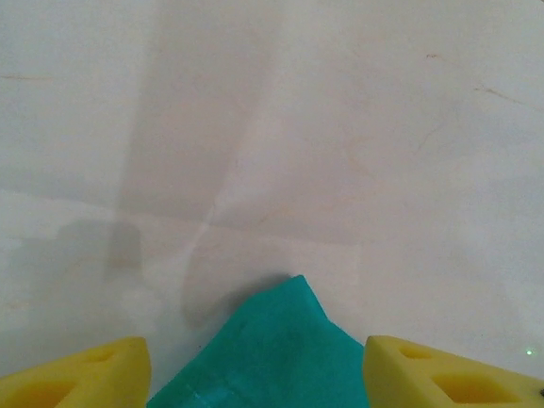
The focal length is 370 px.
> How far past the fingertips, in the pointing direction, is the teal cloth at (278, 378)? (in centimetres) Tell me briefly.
Something like 0.8 cm.
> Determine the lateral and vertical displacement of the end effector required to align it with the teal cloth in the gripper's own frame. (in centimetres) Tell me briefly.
Slide 0.7 cm to the right and 1.7 cm down.
